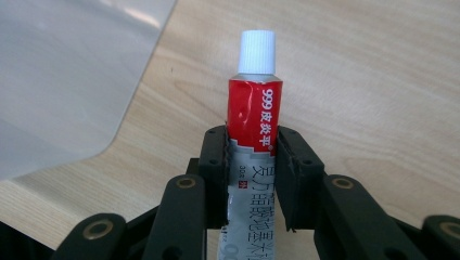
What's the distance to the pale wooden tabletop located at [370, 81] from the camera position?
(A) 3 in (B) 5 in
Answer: B
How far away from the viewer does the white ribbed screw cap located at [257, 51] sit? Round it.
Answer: 4 in
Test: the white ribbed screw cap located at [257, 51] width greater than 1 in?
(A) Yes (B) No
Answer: B
